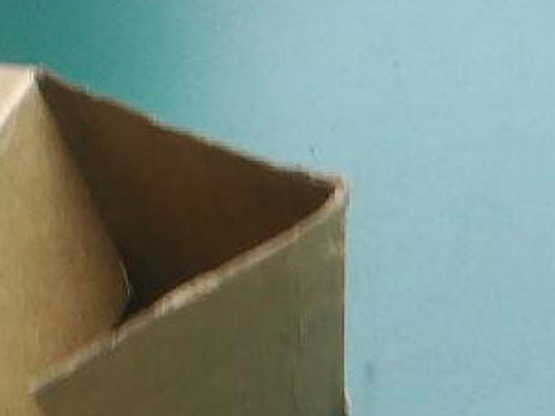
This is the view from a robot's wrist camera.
The camera's distance to the spot at (x=498, y=389) comes out to 43 centimetres.
The camera's distance to the spot at (x=250, y=43) comes out to 58 centimetres.
The camera's distance to the spot at (x=546, y=324) comes out to 45 centimetres.
